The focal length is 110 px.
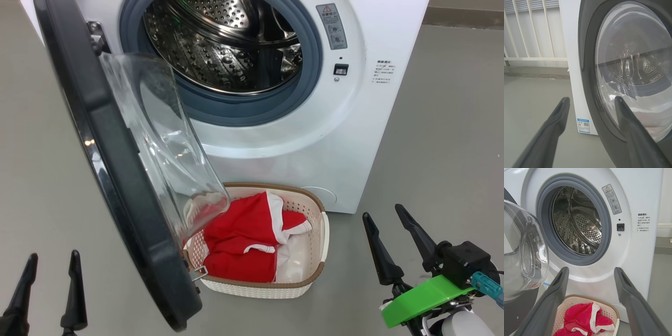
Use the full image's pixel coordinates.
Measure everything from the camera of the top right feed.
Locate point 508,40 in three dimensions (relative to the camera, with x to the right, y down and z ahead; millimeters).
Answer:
(-1006, -551, 1470)

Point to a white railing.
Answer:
[523,36]

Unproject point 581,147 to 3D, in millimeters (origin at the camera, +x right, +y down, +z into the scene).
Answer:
(-33, 362, 628)

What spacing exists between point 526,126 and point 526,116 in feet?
0.399

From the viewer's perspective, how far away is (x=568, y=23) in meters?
0.437

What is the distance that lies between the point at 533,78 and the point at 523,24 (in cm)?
64.2

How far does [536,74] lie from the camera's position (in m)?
1.456

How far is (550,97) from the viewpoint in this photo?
3.614ft

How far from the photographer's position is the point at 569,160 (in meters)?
0.562

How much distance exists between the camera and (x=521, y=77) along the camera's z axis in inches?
62.73

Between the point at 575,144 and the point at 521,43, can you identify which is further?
the point at 521,43

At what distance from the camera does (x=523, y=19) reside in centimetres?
130.0

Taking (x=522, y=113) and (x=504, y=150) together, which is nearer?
(x=504, y=150)

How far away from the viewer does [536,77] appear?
1498 mm

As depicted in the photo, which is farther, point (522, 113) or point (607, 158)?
point (522, 113)

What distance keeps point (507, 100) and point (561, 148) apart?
823 mm

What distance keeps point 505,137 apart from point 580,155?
515 mm

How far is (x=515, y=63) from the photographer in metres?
1.633
